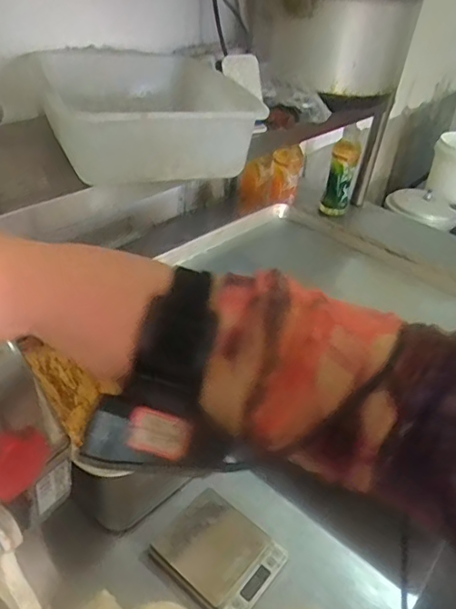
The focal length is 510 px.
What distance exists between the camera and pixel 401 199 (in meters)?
2.08

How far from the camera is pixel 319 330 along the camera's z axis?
25.4 centimetres

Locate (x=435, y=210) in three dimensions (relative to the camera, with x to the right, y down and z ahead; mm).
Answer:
(866, -392, 2124)

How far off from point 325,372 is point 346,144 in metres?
1.07

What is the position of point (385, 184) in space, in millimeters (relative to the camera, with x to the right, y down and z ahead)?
(625, -477, 2019)

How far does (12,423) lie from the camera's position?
323 mm

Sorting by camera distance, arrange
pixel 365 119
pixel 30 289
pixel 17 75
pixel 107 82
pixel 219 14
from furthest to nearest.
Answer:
pixel 365 119 > pixel 219 14 > pixel 107 82 > pixel 17 75 > pixel 30 289

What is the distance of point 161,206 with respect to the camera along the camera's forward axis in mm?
1212

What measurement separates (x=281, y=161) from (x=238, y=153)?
1.643 ft

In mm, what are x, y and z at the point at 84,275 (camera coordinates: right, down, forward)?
(-65, -13, 230)

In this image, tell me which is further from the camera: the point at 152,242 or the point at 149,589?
the point at 152,242

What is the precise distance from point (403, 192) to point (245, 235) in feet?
4.27

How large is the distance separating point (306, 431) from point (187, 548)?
1.247ft

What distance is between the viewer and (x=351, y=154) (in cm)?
123.3

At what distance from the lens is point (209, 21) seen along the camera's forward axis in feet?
3.35

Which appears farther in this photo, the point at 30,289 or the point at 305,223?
the point at 305,223

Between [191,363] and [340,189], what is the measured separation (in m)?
1.13

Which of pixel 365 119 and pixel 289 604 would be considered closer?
pixel 289 604

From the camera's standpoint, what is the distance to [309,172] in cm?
159.7

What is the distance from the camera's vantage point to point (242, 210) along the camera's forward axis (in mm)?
1263

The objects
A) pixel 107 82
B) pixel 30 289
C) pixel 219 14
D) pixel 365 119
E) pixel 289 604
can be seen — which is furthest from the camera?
pixel 365 119

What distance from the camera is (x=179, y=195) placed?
124.9cm

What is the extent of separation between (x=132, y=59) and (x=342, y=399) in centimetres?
77.0
